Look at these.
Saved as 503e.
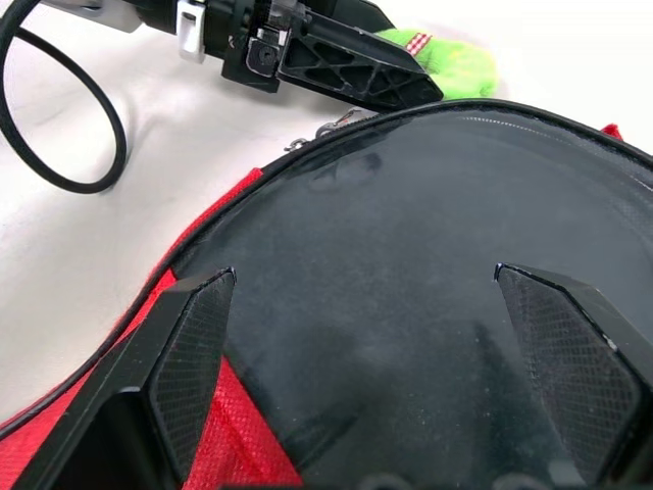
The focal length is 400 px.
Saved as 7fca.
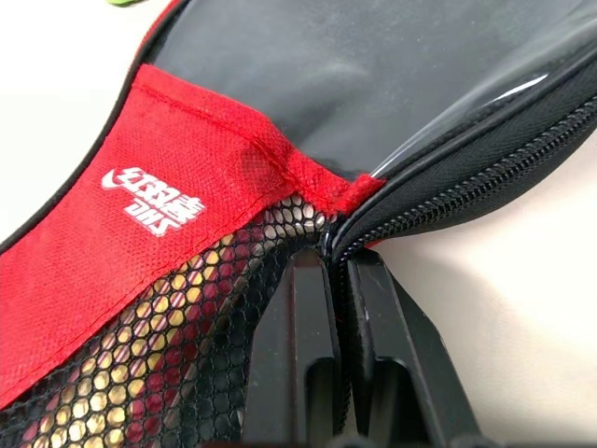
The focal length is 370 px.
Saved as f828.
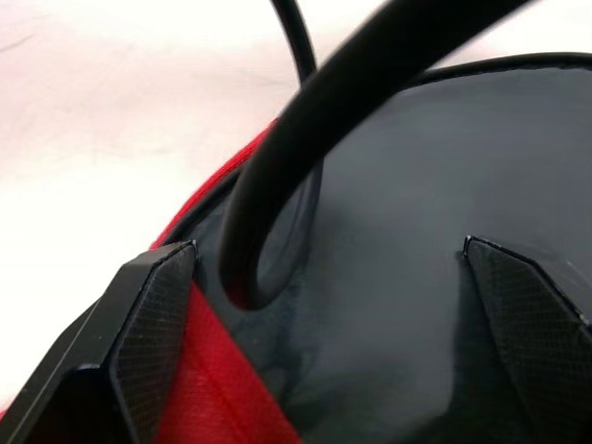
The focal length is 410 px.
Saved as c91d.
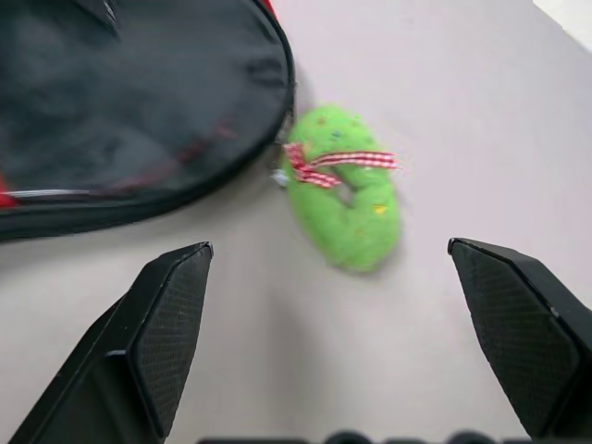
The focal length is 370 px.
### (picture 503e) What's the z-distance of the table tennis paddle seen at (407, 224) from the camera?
approximately 14.6 cm

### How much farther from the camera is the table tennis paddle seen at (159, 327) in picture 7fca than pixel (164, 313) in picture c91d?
2.4 cm

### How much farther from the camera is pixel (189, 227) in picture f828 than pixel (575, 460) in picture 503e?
3.4 cm

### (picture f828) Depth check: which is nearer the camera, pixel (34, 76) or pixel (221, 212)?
pixel (221, 212)

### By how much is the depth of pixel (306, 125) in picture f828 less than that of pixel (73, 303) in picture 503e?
12.0 cm

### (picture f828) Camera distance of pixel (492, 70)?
approximately 13.4 cm

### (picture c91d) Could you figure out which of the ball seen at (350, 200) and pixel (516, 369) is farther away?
the ball seen at (350, 200)

